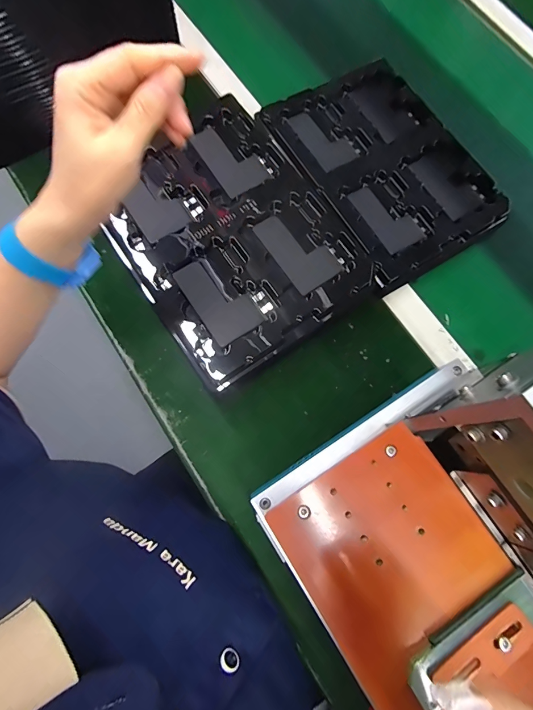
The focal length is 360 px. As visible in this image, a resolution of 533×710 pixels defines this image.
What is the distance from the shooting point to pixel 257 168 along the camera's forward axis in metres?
0.41

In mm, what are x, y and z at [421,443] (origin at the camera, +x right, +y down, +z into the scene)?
(125, 72, 293)

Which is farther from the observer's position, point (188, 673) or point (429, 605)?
point (429, 605)

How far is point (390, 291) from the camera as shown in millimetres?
442

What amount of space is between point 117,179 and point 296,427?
0.29 meters

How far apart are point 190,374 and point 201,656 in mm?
261

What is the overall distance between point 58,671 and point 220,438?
0.863 feet

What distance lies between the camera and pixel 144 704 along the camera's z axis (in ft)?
0.52

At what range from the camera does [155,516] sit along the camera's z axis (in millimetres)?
271

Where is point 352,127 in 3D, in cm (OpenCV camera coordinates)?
(11.3, -29.8, 47.6)

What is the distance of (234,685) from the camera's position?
21.0cm

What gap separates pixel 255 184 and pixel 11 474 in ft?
1.16

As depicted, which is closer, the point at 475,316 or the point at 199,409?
the point at 199,409

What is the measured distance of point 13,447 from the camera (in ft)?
0.85

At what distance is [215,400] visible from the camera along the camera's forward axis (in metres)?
0.41

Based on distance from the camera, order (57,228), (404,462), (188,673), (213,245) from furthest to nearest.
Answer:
(213,245) → (404,462) → (57,228) → (188,673)

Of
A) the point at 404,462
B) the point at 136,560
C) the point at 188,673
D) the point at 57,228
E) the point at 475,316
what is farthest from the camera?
the point at 475,316

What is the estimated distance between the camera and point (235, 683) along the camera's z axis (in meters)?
0.21

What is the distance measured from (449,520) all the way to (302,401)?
7.22 inches

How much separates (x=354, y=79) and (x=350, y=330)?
1.145 ft

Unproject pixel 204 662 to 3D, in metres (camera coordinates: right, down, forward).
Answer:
(-0.035, 0.176, 0.208)

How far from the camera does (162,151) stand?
1.342 ft

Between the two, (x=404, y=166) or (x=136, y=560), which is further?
(x=404, y=166)
